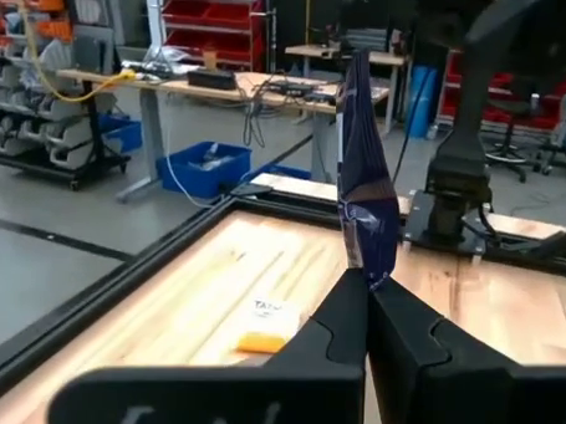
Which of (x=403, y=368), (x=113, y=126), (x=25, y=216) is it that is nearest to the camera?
(x=403, y=368)

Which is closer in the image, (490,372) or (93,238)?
(490,372)

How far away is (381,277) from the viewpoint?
94mm

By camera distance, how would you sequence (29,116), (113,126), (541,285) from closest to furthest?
(541,285) → (29,116) → (113,126)

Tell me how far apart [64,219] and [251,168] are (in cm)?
128.7

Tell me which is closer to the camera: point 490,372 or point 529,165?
point 490,372

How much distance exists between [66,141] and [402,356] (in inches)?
119.68

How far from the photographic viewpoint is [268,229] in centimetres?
67.5

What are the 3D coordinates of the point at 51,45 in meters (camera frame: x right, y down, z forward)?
(-1.315, -0.956, 2.477)

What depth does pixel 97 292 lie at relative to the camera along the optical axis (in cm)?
50.0

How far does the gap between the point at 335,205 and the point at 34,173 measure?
9.976 feet

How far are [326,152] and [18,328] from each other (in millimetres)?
1628

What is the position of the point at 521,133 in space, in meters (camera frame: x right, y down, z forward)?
(2.219, -0.733, 3.513)

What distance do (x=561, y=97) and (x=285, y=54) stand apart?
8.665 feet

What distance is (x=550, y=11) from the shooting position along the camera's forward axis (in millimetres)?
167

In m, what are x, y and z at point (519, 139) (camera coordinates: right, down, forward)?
(2.209, -0.679, 3.536)

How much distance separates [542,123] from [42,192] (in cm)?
404.6

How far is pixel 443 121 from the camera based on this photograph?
3811 millimetres

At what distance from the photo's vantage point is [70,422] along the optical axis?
37mm

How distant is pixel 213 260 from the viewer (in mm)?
591

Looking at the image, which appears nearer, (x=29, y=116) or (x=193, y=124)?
(x=29, y=116)

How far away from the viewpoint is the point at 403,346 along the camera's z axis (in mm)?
64

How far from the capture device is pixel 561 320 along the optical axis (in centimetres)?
46.6
